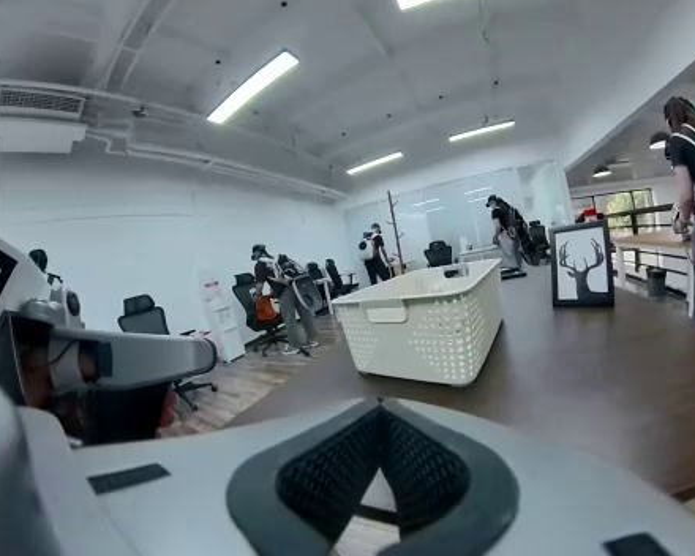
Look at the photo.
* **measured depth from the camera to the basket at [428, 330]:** 0.3 meters.
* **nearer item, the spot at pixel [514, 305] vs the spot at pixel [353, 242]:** The spot at pixel [514, 305].
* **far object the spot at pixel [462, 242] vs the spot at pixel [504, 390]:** The spot at pixel [462, 242].
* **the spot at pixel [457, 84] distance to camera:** 3.3 meters.
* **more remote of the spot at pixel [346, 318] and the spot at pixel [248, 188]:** The spot at pixel [248, 188].
